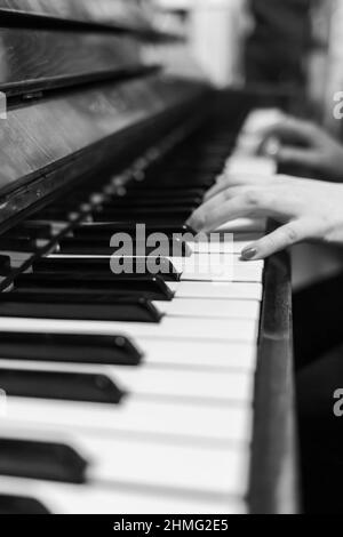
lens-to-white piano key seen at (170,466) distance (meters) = 0.341
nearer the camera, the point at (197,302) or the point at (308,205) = point at (197,302)
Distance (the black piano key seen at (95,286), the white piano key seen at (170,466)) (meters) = 0.142
